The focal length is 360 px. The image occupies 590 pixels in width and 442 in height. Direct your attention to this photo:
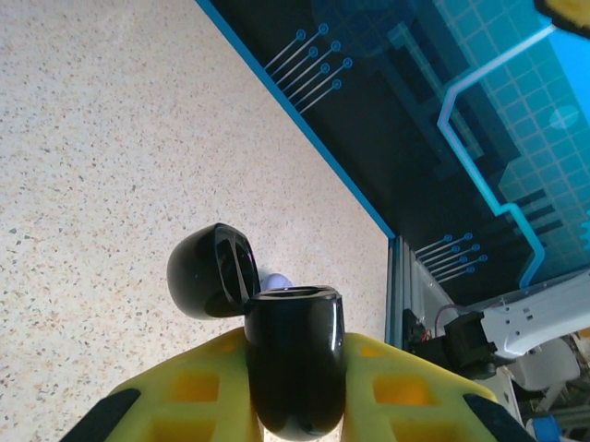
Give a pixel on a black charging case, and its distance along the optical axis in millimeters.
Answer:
[295, 360], 64 millimeters

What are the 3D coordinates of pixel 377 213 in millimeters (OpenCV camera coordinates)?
(188, -17, 824)

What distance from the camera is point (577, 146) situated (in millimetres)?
649

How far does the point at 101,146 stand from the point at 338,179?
0.471 m

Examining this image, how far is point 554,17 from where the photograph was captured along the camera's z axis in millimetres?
149

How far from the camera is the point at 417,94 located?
665 millimetres

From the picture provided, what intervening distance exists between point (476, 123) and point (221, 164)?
1.629ft

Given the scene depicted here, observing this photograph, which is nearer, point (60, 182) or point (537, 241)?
point (60, 182)

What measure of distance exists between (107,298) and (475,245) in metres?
0.775

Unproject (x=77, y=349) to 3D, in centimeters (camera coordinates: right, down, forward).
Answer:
(-15.0, 8.8, 24.5)

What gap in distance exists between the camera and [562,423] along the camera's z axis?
2.752 m

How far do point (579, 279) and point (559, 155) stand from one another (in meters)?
0.332

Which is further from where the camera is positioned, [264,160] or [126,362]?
[264,160]

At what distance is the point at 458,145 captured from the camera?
699 millimetres

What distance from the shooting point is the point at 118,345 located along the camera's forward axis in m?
0.266

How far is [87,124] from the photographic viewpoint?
33.1 centimetres

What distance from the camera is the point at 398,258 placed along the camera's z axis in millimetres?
778

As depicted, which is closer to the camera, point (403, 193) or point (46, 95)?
point (46, 95)
